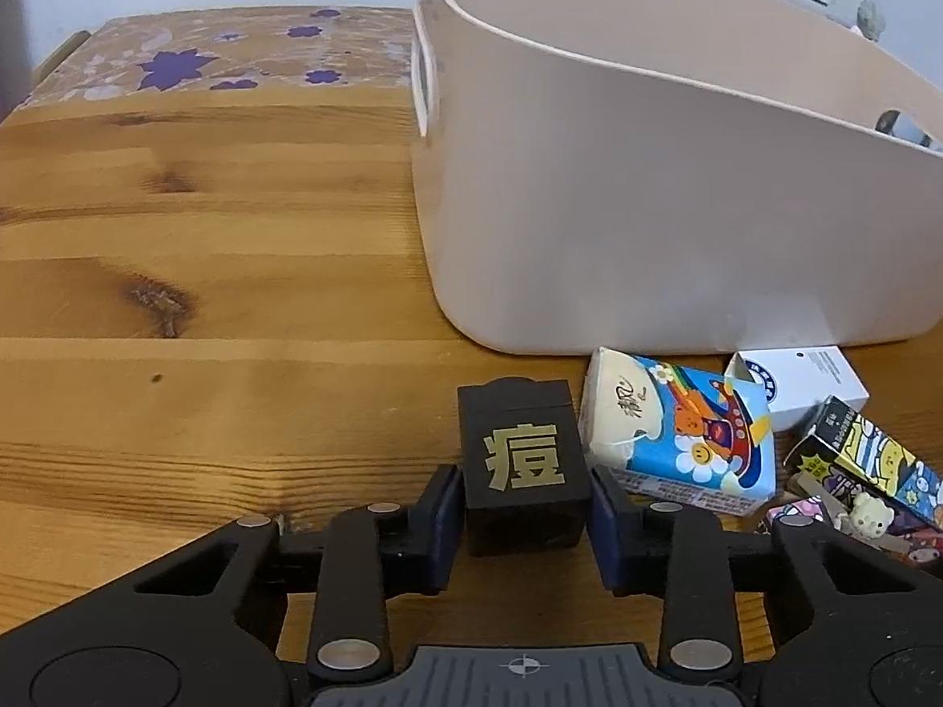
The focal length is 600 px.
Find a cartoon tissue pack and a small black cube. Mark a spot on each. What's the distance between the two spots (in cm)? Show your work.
Cartoon tissue pack: pixel (676, 433), depth ≈ 18.0 cm
Small black cube: pixel (520, 440), depth ≈ 14.7 cm
Offset in the image plane ≈ 4.8 cm
Depth offset = 18.0 - 14.7 = 3.3 cm
Straight-line distance = √(offset in the image plane² + depth offset²) = √(4.8² + 3.3²) = 5.8 cm
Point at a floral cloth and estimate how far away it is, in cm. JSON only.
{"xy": [217, 50], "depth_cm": 37.3}
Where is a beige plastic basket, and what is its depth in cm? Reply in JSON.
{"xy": [649, 158], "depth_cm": 14.7}
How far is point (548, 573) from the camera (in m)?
0.17
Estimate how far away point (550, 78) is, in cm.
12.9
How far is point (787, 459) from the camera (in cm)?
19.6
